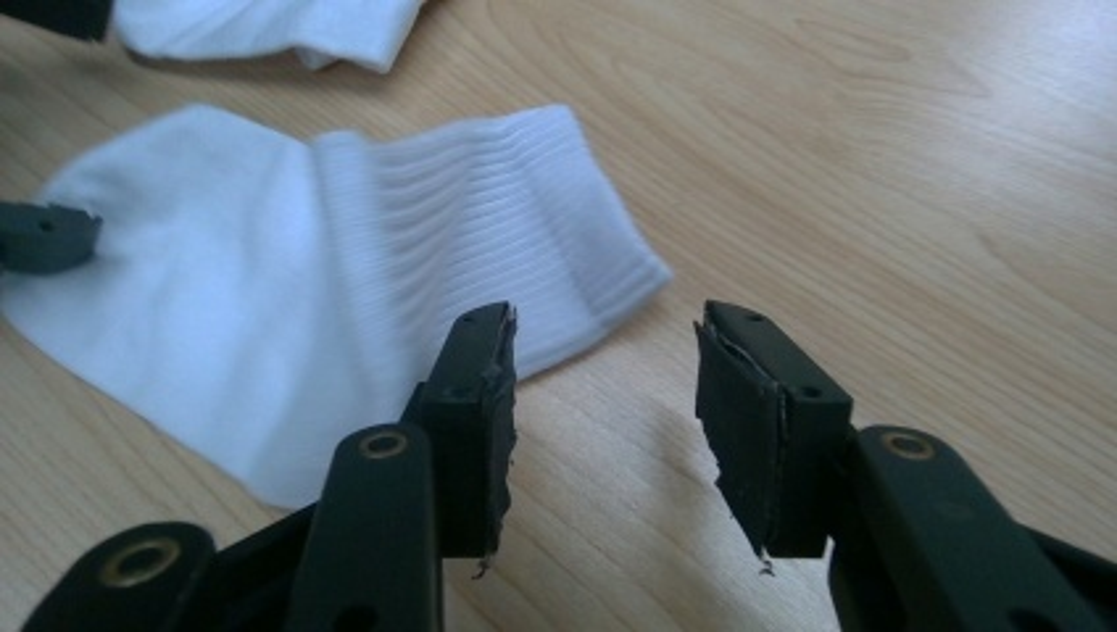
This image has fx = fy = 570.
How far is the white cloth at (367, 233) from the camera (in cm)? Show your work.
Actual span ≈ 14.7 cm
Edges: (96, 383), (573, 120)
Span in pixels = √((573 - 96)² + (383 - 120)²) = 545 px
Distance from the camera = focal length × actual span / span in pixels = 570 × 14.7 / 545 = 15.4 cm
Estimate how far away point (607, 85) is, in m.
0.18
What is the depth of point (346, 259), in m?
0.15
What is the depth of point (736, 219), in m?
0.16
